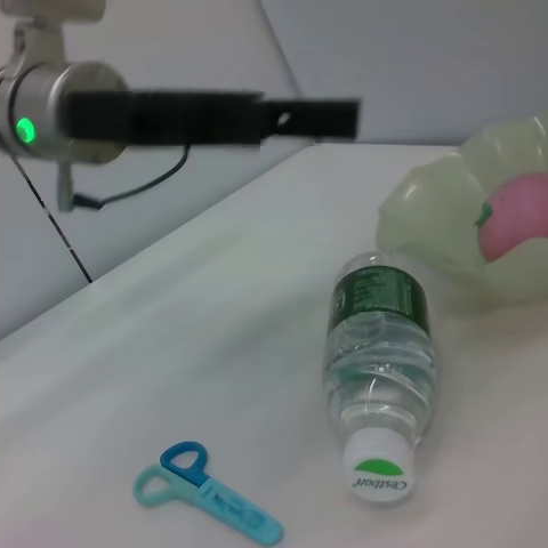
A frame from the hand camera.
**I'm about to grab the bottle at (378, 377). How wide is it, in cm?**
roughly 5.7 cm

